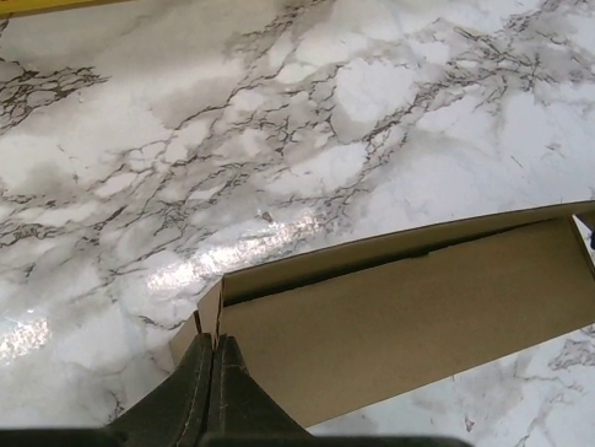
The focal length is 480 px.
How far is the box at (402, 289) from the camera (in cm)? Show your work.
Actual span ≈ 5.8 cm
Endpoints: (389, 235), (426, 384)
Apparent span = √((426 − 389)² + (384 − 235)²) = 154 px
Depth = focal length × actual span ÷ apparent span = 480 × 5.8 ÷ 154 = 18.1 cm
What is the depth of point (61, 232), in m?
0.246
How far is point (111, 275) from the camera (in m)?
0.250
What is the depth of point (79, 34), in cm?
26.3
